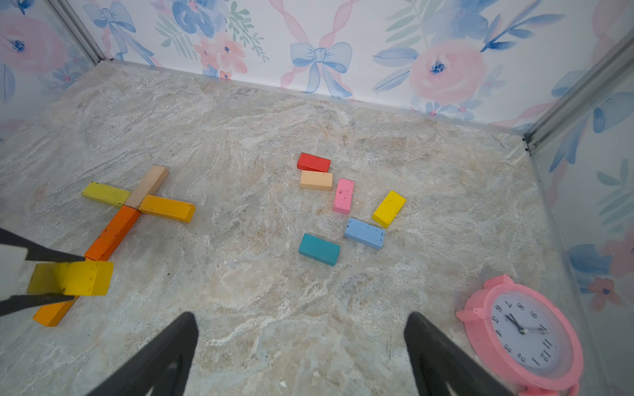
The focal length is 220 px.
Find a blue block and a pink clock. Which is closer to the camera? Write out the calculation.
Blue block: at (315, 248), depth ≈ 34.9 cm
Pink clock: at (520, 333), depth ≈ 28.0 cm
Comparison: 28.0 < 34.9
Closer: pink clock
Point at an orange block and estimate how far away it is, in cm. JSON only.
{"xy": [111, 237], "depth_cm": 35.8}
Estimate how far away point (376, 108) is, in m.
0.535
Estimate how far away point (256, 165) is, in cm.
44.7
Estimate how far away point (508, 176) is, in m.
0.433
